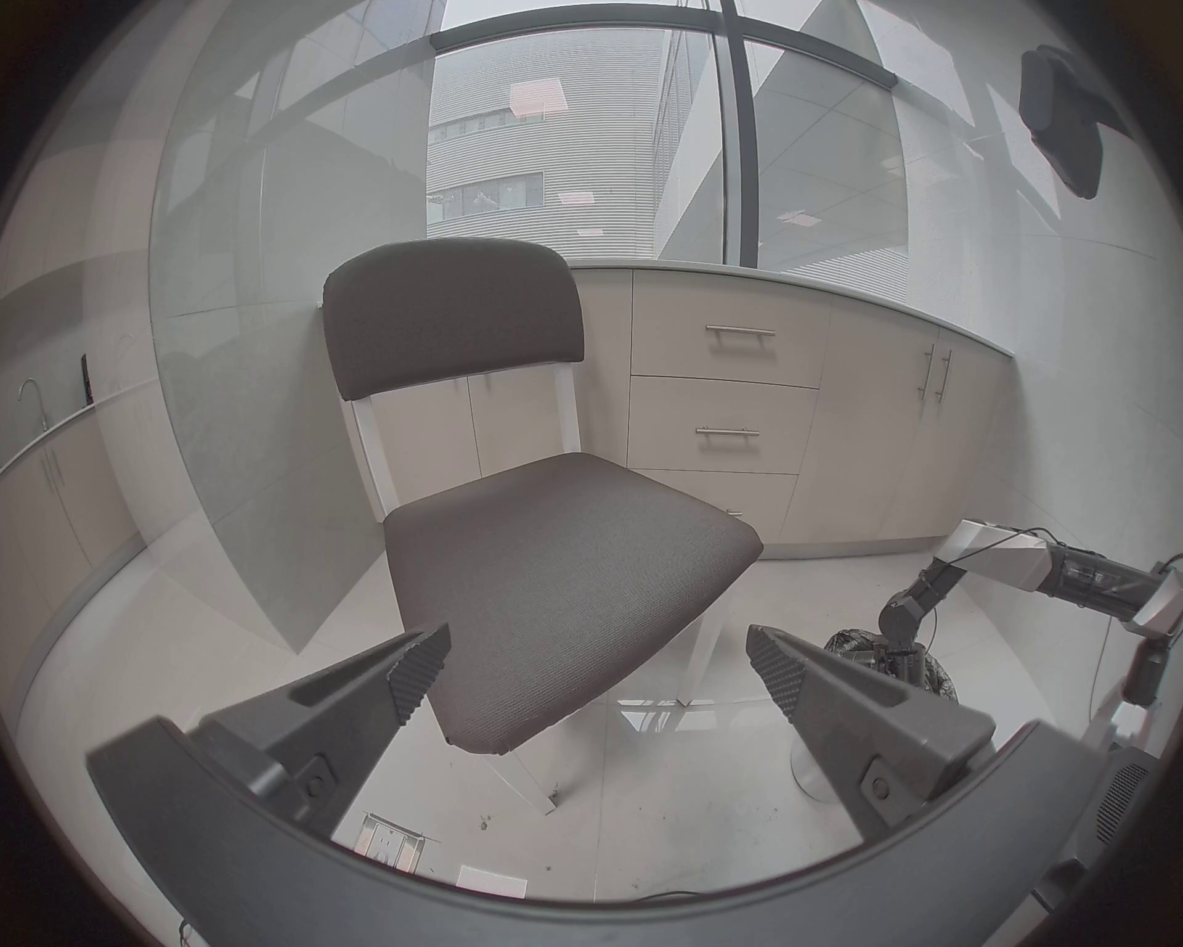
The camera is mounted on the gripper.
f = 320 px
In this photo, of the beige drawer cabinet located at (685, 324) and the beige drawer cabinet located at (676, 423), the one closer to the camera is the beige drawer cabinet located at (685, 324).
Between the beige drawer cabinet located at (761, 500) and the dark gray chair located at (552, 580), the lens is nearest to the dark gray chair.
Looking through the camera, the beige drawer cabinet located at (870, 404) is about 63.5 centimetres away.
